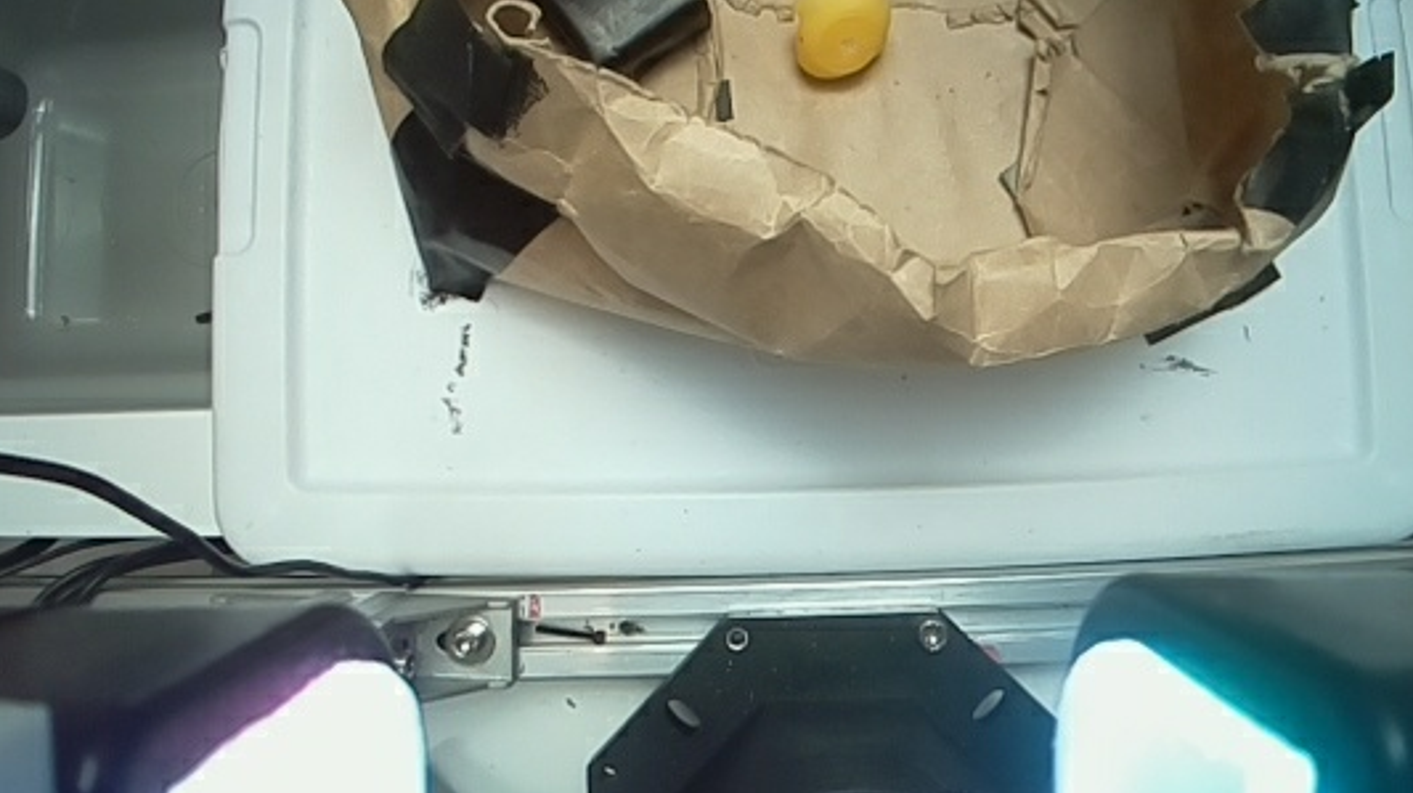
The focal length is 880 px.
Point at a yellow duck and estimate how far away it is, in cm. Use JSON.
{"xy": [841, 25], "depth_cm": 27.5}
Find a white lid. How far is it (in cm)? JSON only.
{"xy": [836, 441], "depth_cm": 28.4}
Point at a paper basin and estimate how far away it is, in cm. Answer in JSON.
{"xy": [780, 226], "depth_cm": 17.9}
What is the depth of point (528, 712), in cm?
28.3
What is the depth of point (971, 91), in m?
0.294
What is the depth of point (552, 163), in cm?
19.6
